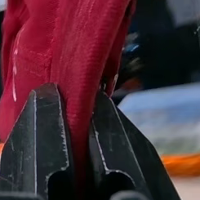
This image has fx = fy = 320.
Out of point (90, 48) and point (11, 15), the one further from the camera is point (11, 15).
Along the camera's viewing axis, point (56, 10) is 0.120 m out.
The z-distance from the camera to point (77, 126) is 0.072 m.
The estimated depth of point (68, 167) from the camera is 0.062 m.
A straight line from point (90, 48) to point (56, 10) would be 0.055 m long.
From the viewpoint of this photo, point (46, 149) is 0.064 m away.
